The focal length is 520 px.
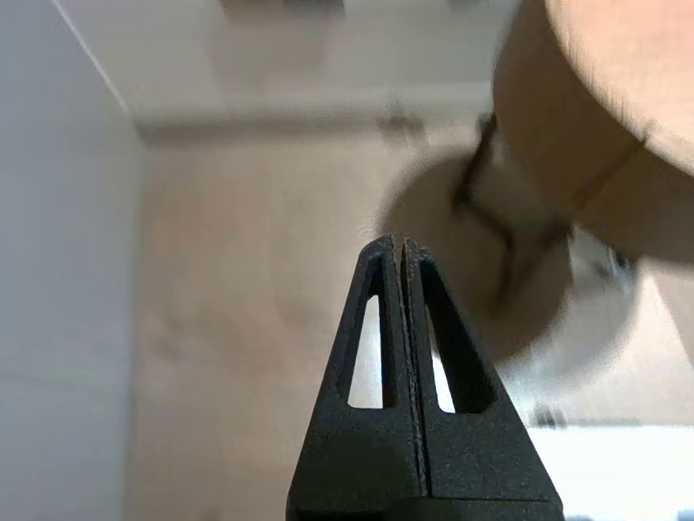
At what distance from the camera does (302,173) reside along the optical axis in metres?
1.060

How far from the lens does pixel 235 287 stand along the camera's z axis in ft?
3.216

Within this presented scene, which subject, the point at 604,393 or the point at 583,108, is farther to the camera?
the point at 604,393

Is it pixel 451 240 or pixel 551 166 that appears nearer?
pixel 551 166

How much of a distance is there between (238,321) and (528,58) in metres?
0.679

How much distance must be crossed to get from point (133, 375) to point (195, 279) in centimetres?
20.4

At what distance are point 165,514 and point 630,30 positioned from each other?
92.9 centimetres

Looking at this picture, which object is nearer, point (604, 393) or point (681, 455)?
point (681, 455)

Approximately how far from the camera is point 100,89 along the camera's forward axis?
87.9 centimetres

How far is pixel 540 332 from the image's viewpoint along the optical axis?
0.943 metres

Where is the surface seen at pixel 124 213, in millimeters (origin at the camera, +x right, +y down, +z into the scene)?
(-412, -87, 962)

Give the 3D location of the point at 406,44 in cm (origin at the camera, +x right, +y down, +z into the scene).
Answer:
(10.0, -36.3, 87.2)

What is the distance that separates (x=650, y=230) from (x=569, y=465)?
0.323 metres

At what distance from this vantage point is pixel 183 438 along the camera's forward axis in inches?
35.18

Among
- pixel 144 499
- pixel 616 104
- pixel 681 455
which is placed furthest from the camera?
pixel 144 499

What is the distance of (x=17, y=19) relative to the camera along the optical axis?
63.9 centimetres

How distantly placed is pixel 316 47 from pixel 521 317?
1.963 feet

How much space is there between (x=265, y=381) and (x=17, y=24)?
2.078 feet

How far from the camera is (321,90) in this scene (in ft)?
3.210

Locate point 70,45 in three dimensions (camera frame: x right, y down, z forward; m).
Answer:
(-0.411, -0.319, 0.774)

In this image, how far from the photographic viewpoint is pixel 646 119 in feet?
1.295

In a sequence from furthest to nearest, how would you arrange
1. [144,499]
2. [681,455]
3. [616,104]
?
[144,499]
[681,455]
[616,104]

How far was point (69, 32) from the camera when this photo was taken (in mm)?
776
